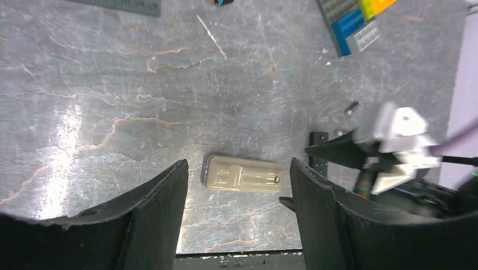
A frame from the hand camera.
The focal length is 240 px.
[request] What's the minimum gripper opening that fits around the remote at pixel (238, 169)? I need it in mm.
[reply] My estimate is 48 millimetres.
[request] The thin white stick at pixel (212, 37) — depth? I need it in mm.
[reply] That's 346 millimetres.
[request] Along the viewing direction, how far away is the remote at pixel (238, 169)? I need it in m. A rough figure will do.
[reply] 0.35 metres, roughly.
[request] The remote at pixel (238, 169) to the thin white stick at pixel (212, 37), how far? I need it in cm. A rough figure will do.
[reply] Approximately 19 centimetres.
